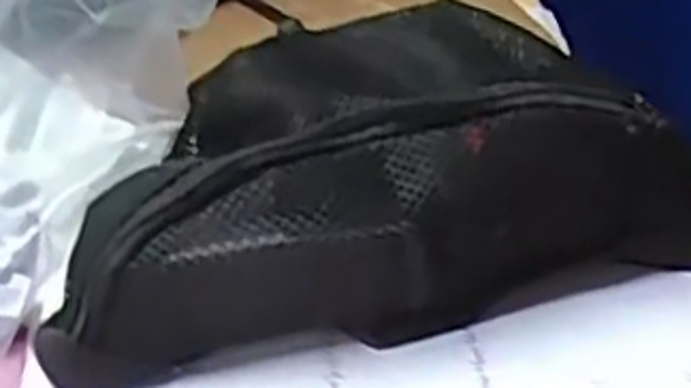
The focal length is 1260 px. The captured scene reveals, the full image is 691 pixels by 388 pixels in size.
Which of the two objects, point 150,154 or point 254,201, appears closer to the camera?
point 254,201

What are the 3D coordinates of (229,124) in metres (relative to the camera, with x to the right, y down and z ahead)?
(-0.051, -0.030, 0.554)

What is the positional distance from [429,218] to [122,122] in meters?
0.199

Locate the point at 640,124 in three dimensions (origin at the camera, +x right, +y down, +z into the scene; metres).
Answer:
(0.117, -0.027, 0.496)

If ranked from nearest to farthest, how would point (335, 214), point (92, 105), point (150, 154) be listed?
1. point (335, 214)
2. point (150, 154)
3. point (92, 105)

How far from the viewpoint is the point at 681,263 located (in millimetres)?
538

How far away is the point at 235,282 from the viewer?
500 millimetres

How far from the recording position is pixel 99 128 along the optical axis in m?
0.633

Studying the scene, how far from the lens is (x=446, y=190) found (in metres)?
0.501

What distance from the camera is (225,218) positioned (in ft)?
1.617

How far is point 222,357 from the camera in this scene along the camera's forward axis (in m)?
0.515

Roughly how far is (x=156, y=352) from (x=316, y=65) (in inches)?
6.30

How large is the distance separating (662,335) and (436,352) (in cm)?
9.1

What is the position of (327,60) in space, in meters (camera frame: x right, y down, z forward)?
(-0.008, -0.062, 0.587)

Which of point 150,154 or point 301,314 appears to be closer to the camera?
point 301,314

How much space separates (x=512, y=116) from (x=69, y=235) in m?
0.204

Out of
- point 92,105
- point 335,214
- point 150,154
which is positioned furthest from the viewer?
point 92,105

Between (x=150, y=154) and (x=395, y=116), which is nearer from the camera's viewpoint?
(x=395, y=116)

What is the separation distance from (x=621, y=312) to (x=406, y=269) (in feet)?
0.312

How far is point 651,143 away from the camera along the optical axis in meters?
0.502

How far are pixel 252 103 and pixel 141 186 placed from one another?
6.1cm

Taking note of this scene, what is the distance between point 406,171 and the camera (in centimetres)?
49.9

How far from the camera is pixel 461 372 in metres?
0.498
